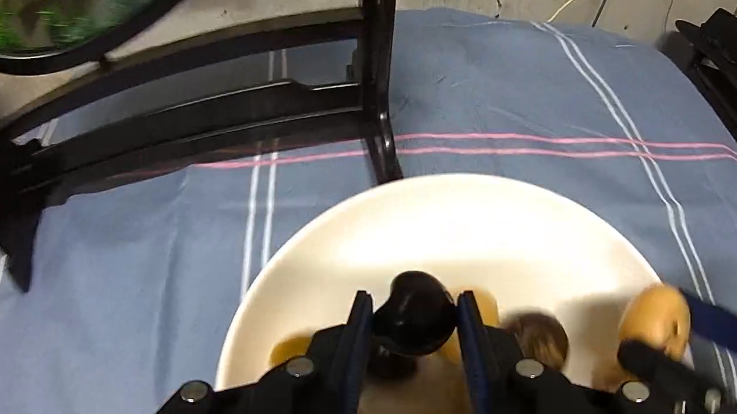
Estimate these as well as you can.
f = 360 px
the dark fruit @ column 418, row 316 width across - 2.5 cm
